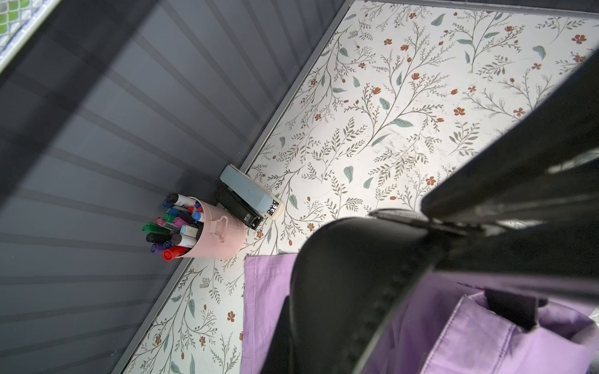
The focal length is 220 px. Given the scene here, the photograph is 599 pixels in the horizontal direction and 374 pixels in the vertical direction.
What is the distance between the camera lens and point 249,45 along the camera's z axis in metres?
0.412

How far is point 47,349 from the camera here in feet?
1.169

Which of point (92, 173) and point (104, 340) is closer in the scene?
point (92, 173)

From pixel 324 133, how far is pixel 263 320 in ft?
1.137

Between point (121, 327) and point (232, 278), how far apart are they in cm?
26.0

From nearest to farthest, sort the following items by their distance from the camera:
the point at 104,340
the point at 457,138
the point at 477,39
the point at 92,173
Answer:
the point at 92,173 → the point at 457,138 → the point at 477,39 → the point at 104,340

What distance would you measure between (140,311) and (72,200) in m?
0.289

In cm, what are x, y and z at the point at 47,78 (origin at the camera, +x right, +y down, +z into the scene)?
(-27.7, -11.3, 24.0)

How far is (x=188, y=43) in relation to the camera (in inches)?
13.08

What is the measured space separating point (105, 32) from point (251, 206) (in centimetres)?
28.1

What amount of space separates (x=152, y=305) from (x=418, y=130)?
2.123 feet

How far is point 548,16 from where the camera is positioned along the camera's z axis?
366mm

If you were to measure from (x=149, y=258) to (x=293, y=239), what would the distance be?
0.292 metres

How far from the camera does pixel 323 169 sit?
425 millimetres

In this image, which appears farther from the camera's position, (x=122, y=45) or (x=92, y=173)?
(x=92, y=173)

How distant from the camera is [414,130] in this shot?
38.7 cm

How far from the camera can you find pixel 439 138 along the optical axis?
1.209 ft

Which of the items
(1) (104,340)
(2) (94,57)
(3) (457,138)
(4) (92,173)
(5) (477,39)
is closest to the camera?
(2) (94,57)

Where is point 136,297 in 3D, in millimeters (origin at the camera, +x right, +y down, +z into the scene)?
(-332, 210, 447)

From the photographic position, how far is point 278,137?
1.599 feet

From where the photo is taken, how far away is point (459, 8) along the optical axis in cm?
43.6

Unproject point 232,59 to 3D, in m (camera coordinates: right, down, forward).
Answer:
(-0.122, -0.219, 0.397)

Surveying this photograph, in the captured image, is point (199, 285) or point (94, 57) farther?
point (199, 285)
